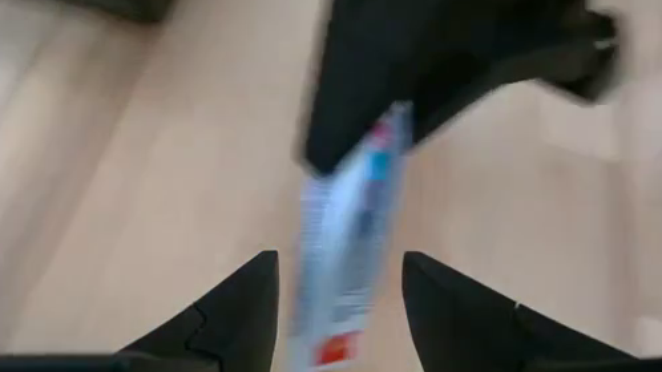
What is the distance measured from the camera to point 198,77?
0.204m

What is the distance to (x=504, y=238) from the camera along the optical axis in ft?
0.662

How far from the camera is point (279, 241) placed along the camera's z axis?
0.180m

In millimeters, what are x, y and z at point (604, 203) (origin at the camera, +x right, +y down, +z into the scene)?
(135, 9, 220)

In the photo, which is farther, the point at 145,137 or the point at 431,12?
the point at 145,137

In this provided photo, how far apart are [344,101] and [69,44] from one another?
16.2 cm

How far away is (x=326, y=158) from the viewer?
0.115 metres

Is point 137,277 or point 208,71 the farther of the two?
point 208,71

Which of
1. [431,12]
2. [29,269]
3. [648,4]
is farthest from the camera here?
[648,4]

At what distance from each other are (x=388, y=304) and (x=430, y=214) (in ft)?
0.153

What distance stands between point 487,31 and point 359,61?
4.0 cm

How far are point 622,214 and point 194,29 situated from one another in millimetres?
232

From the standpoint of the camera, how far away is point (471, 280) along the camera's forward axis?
8.7 centimetres

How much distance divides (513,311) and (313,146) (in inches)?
2.56

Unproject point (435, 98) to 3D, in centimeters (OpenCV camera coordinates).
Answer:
(3.0, -2.5, 12.6)

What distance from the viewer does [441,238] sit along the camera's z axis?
0.641 feet

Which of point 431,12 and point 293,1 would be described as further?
point 293,1

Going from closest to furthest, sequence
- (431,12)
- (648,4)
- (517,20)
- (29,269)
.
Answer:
(431,12) → (517,20) → (29,269) → (648,4)

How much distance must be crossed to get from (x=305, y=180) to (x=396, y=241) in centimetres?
4.9

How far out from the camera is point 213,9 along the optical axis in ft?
0.730

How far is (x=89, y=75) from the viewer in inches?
7.63

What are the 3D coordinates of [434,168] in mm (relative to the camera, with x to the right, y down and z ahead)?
(49, -8, 210)

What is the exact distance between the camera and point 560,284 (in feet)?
0.648
